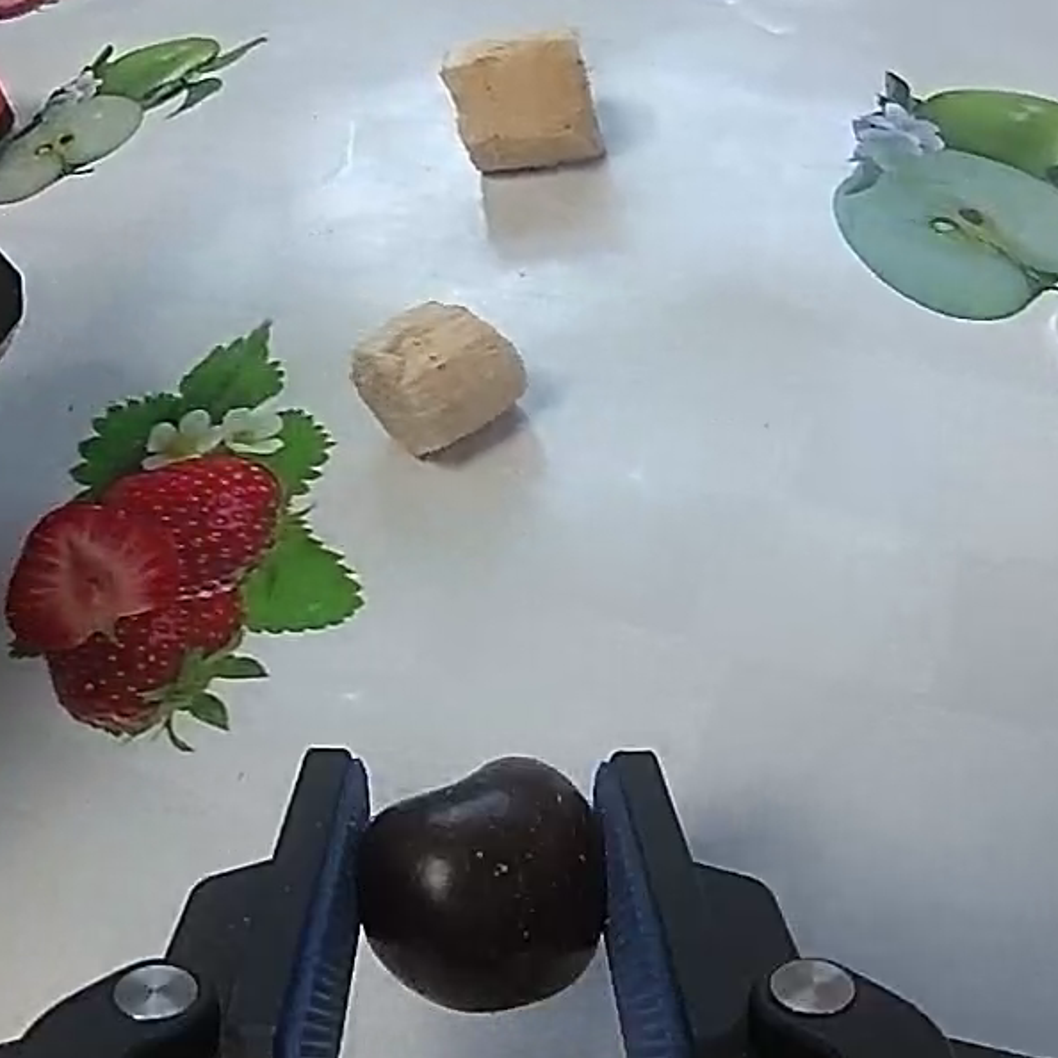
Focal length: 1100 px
From the beige block at [439, 373], is the dark plum down or up in the frame? -> Down
Do you think the beige block at [439, 373] is too wide for the gripper fingers if they open to 6 centimeters? Answer yes or no. -> No
Toward the dark plum: does the beige block at [439, 373] go closer to the camera or farther from the camera? -> Closer
